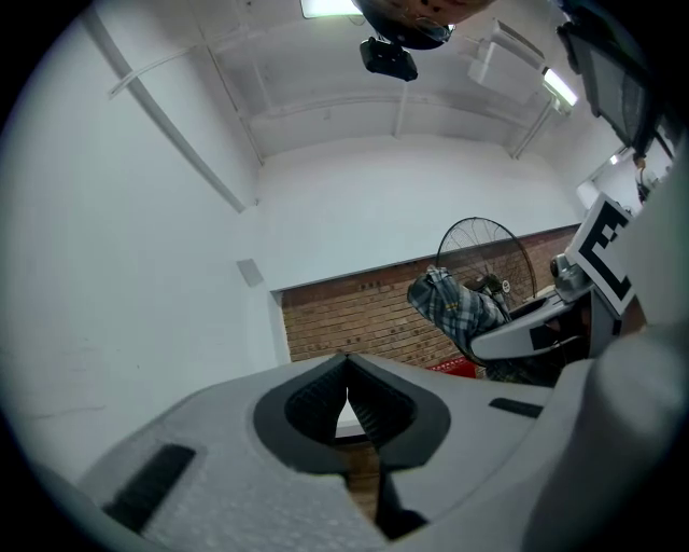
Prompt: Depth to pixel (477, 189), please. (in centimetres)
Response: 135.3 cm.

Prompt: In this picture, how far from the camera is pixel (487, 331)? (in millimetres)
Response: 132 mm.

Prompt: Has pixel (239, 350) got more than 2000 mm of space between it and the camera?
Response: Nope.

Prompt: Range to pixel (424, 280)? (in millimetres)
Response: 186 mm.

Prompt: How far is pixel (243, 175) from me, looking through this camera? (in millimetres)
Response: 1222 mm.

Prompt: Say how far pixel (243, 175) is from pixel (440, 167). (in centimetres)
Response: 201.3 cm.

